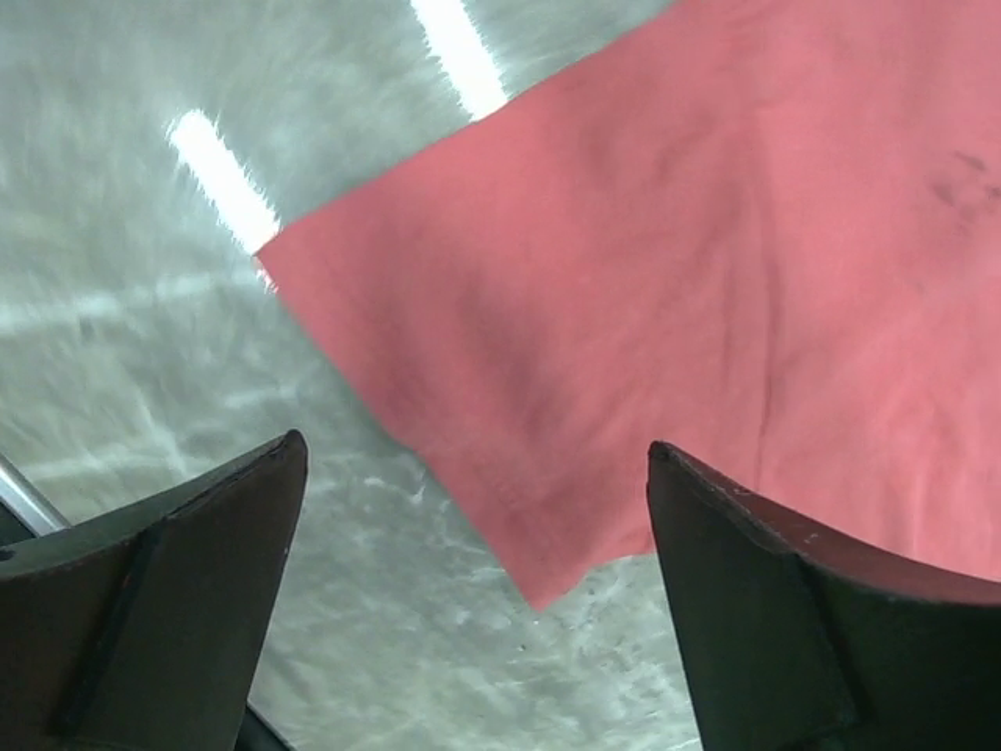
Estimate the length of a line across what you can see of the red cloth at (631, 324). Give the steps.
Real size ≈ 20.5 cm
Edge pixels: (631, 35), (631, 553)
Size in pixels = 553 − 35 = 518 px
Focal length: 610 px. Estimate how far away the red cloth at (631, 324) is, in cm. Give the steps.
Depth = focal length × real size / size in pixels = 610 × 20.5 / 518 = 24.1 cm
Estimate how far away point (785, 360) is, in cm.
25.3
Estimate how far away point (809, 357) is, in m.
0.254
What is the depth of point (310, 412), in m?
0.233
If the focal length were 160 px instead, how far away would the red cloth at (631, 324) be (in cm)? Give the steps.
Depth = focal length × real size / size in pixels = 160 × 20.5 / 518 = 6.3 cm
